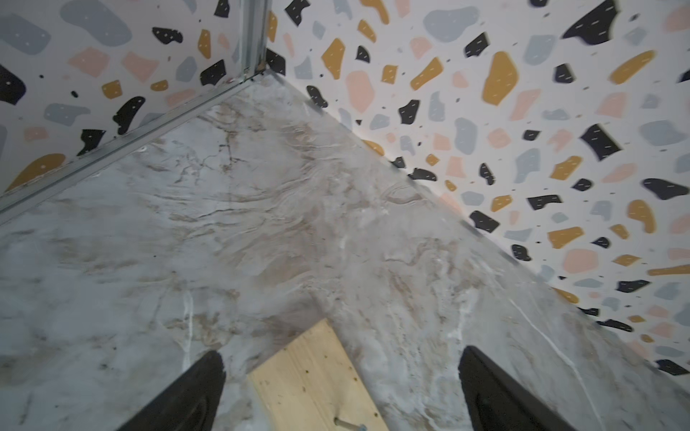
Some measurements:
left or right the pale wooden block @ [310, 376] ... left
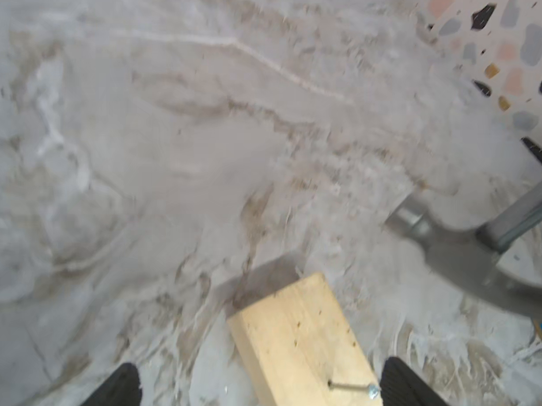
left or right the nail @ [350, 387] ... right
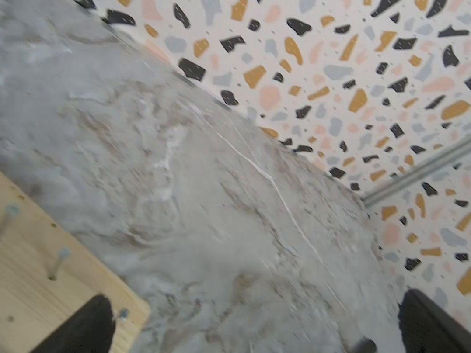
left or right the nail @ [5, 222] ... left
